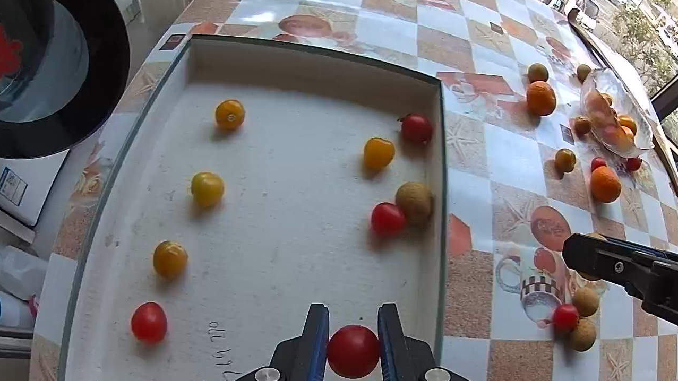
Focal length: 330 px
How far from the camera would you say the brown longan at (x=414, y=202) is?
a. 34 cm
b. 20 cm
b.
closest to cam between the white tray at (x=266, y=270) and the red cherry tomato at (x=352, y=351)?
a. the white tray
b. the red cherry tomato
b.
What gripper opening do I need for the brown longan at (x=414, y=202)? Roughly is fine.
2 cm
